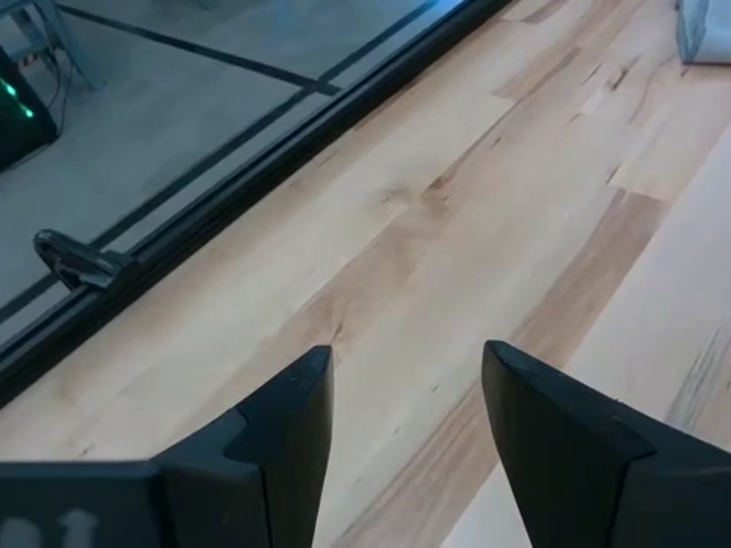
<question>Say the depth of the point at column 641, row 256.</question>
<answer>26.1 centimeters.</answer>
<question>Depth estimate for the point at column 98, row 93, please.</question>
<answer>250.3 centimeters.</answer>
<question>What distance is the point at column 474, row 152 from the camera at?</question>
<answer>34.3 centimeters.</answer>
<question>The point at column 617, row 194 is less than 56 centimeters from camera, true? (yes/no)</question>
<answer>Yes.</answer>
